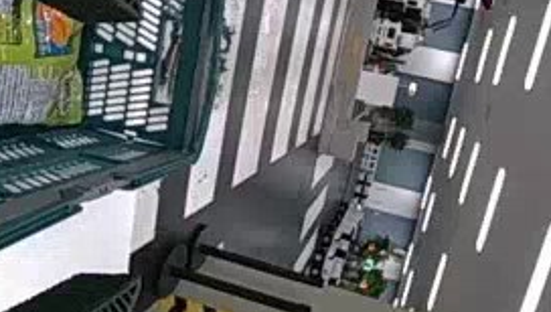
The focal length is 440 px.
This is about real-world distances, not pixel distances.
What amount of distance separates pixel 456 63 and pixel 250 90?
1280.2 centimetres

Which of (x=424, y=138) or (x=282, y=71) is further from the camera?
(x=424, y=138)

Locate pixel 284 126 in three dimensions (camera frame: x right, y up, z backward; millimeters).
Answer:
(101, 302, -4502)

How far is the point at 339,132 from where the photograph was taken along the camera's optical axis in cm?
691.9

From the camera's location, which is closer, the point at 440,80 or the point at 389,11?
the point at 389,11

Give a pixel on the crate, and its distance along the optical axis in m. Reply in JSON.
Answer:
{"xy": [207, 59], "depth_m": 0.460}

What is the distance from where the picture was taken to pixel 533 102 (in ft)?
17.577

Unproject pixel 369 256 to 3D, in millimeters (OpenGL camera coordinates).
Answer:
(2520, -2670, -11598)

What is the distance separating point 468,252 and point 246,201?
459.0 cm

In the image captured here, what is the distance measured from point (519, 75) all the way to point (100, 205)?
7121mm

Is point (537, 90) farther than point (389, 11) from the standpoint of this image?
No

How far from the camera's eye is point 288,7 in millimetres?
3577

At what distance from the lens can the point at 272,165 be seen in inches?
173.92

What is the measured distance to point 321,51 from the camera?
5.196 metres

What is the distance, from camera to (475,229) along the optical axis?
22.222 feet

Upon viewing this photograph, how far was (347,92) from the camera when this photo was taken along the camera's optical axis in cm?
722.1

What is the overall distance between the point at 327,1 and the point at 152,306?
3657 millimetres

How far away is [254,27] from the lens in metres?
3.005

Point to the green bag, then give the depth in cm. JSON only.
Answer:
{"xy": [7, 94], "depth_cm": 37.2}
